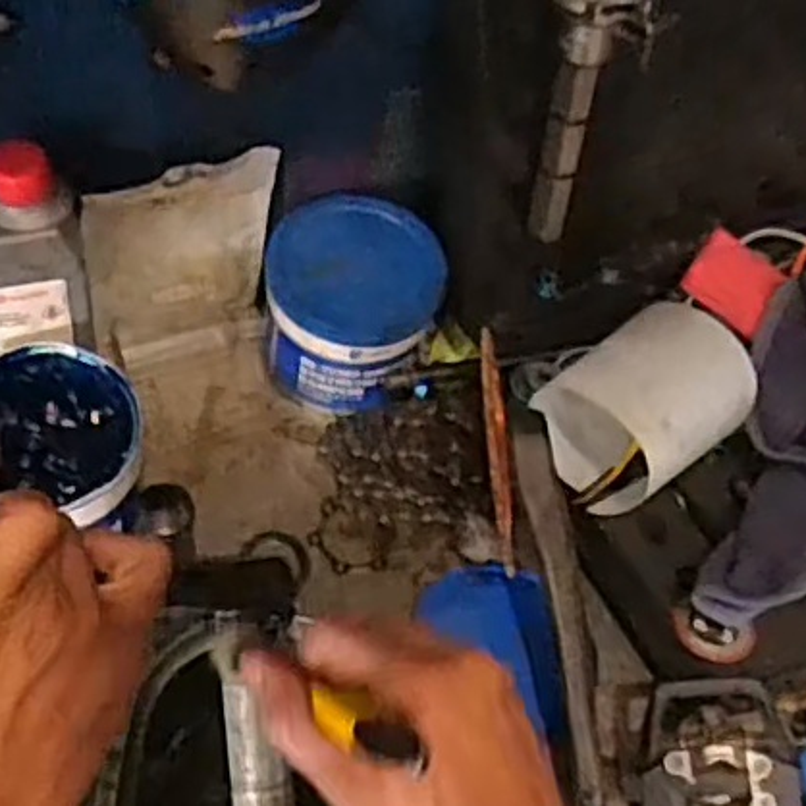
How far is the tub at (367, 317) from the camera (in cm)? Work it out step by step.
Endpoints: (354, 193), (354, 411)
True size ≈ 13.2 cm
Size in pixels = 411 − 193 = 218 px
Focal length ≈ 1120 px
Distance = focal length × true size ÷ size in pixels = 1120 × 13.2 ÷ 218 = 67.8 cm
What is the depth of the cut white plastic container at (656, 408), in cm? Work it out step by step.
Endpoints: (557, 474), (736, 336)
True size ≈ 12.5 cm
Size in pixels = √((736 − 557)² + (474 − 336)²) = 226 px
Distance = focal length × true size ÷ size in pixels = 1120 × 12.5 ÷ 226 = 61.9 cm
